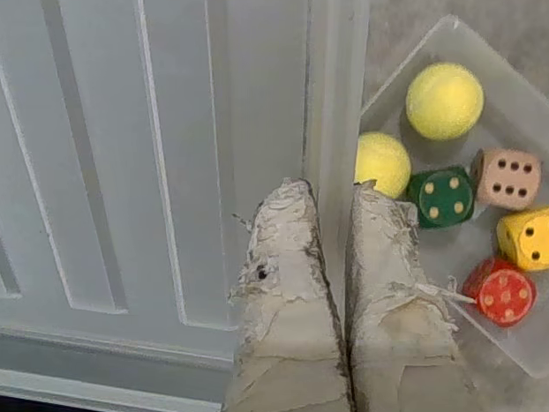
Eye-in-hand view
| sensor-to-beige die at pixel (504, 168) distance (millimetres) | 478 |
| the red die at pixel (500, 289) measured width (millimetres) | 58 |
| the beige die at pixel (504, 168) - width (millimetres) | 56 |
